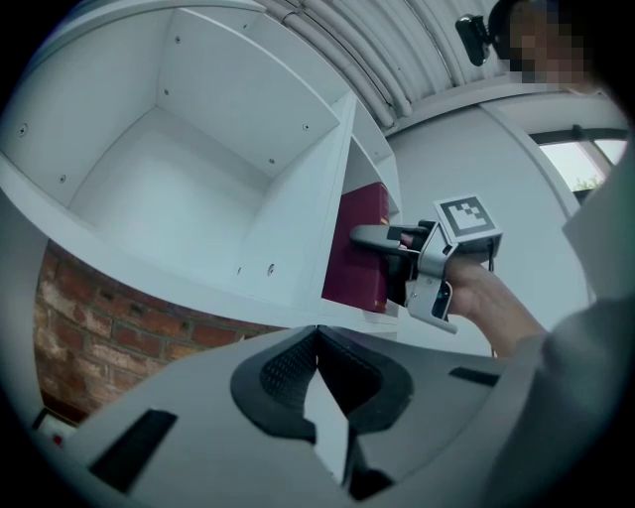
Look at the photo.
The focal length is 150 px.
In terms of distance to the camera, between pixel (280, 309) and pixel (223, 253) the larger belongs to pixel (223, 253).
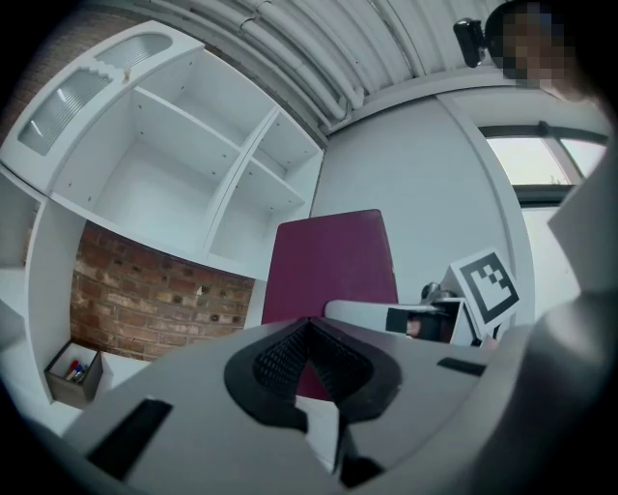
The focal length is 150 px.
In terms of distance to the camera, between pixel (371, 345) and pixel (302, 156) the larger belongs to pixel (302, 156).
